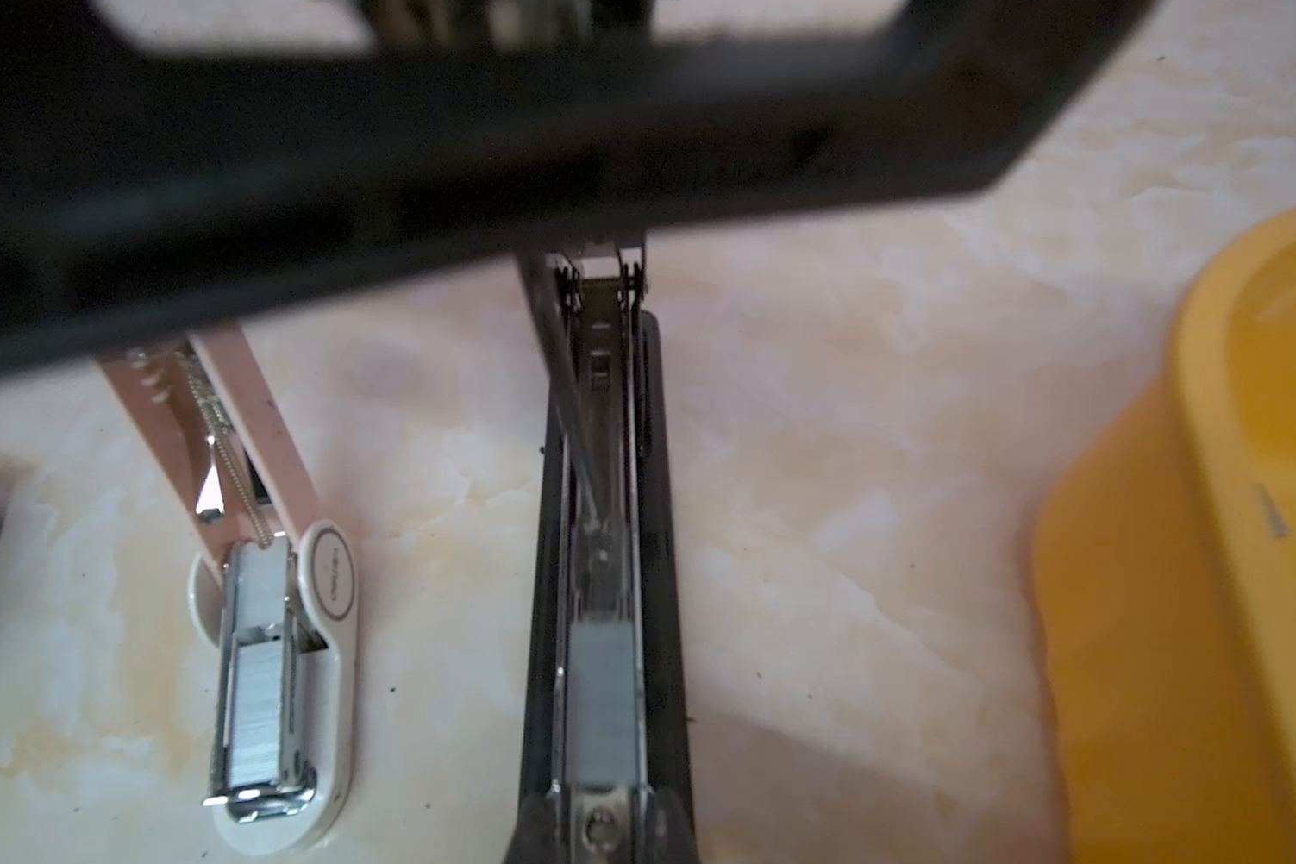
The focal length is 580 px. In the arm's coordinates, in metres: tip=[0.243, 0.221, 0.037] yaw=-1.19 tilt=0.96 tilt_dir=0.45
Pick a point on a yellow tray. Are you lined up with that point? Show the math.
Yellow tray: at (1234, 660)
Spot straight below the gripper: (588, 829)
Error right in the picture ≈ 0.084 m
Error up in the picture ≈ 0.016 m
Picture right, in the arm's axes = (cos(yaw), sin(yaw)) = (cos(-1.19), sin(-1.19)) = (0.372, -0.928)
Picture up, in the arm's axes = (-sin(yaw), cos(yaw)) = (0.928, 0.372)
Move = error right × picture right + error up × picture up = 0.084 × (0.372, -0.928) + 0.016 × (0.928, 0.372) = (0.046, -0.072) m
Goal = tip + move = (0.243, 0.221) + (0.046, -0.072) = (0.289, 0.149) m
Distance to move = √(0.046² + (-0.072)²) = 0.085 m
Lined up (within 0.02 m)? 0.085 ≥ 0.02, so no
